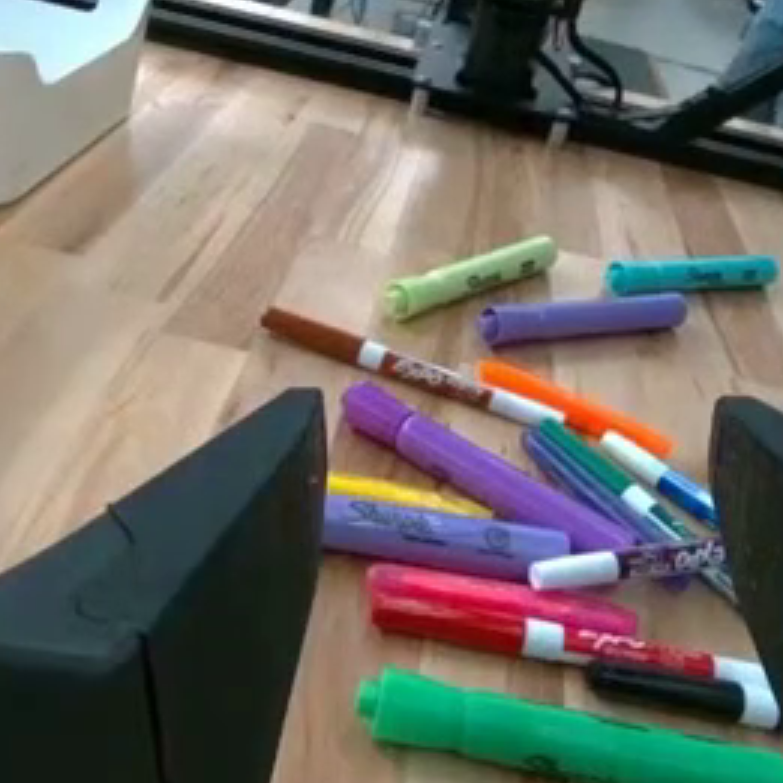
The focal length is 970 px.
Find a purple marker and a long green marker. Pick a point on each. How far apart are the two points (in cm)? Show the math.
Purple marker: at (388, 421), depth: about 36.8 cm
Long green marker: at (667, 532), depth: about 35.2 cm
Gap in the image plane: about 10.9 cm
Depth gap = 36.8 - 35.2 = 1.6 cm
Distance = sqrt(gap in the image plane^2 + depth gap^2) = sqrt(10.9^2 + 1.6^2) = 11.0 cm
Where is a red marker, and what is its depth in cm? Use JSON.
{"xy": [493, 631], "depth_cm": 28.9}
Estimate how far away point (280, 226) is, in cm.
51.9
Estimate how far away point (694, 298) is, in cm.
55.1
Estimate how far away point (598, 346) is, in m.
0.48
